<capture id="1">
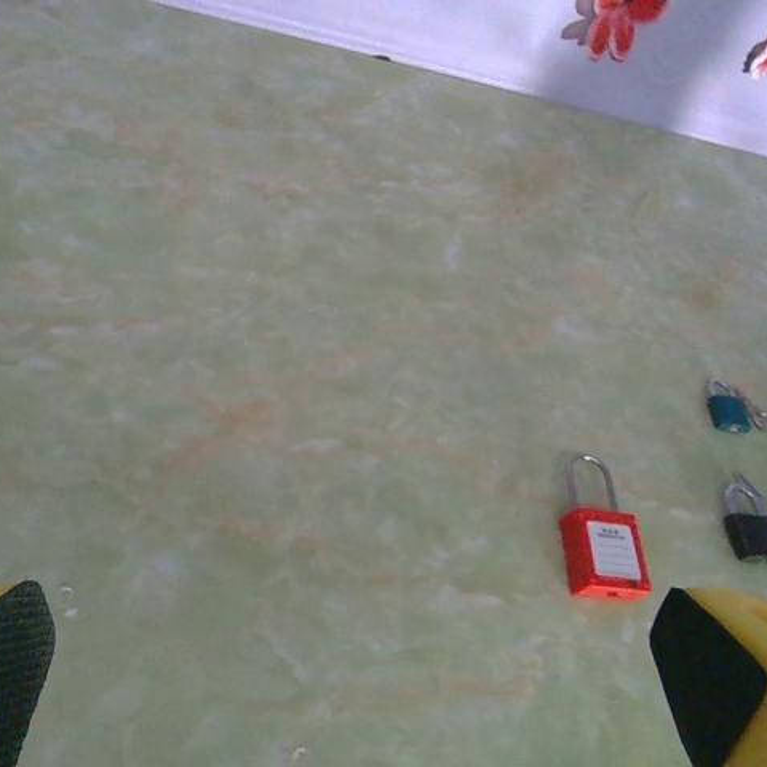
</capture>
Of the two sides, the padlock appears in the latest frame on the right.
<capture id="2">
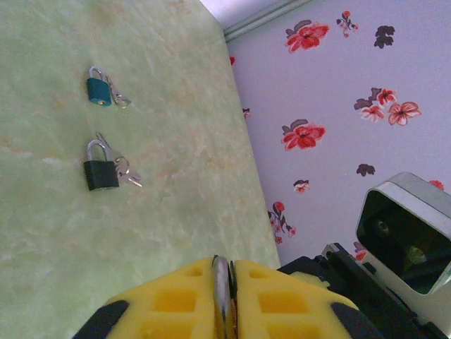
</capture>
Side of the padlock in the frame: left.
